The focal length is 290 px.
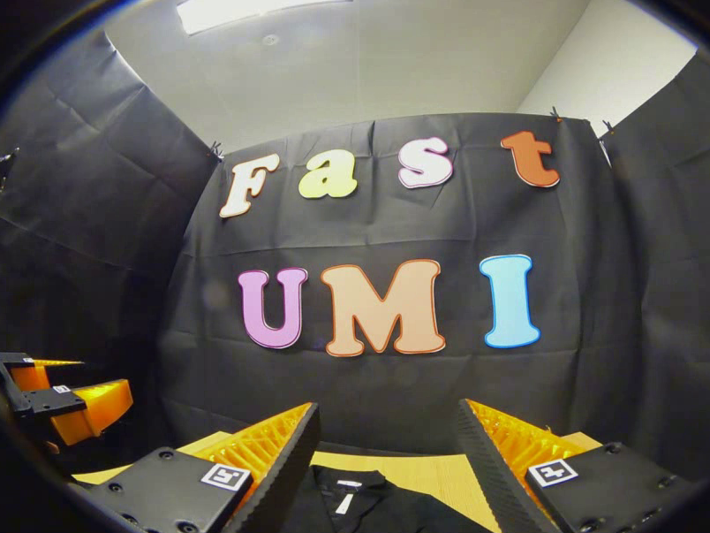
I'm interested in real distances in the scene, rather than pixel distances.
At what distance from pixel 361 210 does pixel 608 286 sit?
844 mm

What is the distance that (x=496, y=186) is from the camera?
2.742 ft

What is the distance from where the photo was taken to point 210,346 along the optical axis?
969 mm

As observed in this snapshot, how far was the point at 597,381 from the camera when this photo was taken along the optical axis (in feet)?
1.80

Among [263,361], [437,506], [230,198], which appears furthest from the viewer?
[230,198]

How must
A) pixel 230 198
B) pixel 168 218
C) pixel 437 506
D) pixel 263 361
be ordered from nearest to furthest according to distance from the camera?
pixel 437 506 → pixel 263 361 → pixel 168 218 → pixel 230 198

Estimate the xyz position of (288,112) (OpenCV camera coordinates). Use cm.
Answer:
(-56.1, -142.4, 201.3)

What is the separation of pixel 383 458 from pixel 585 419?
61.1cm

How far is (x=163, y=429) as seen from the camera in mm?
855

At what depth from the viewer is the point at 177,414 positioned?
2.944 ft

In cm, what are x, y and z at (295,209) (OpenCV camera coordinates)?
(-22.0, -24.0, 104.5)

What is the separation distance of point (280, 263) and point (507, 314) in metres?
0.75

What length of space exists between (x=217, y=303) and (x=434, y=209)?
86.2 cm

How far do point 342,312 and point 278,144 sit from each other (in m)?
0.94

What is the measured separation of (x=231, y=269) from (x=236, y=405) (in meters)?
0.57

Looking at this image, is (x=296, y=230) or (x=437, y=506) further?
(x=296, y=230)

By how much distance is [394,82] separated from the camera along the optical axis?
5.417 ft

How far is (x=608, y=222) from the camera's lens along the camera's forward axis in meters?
0.67

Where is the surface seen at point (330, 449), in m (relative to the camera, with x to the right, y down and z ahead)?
(-0.094, 0.655, 0.754)

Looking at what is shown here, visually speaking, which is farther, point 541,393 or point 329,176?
point 329,176

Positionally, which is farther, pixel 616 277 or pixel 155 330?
pixel 155 330

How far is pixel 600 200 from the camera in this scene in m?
0.70

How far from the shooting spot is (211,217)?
1177 mm
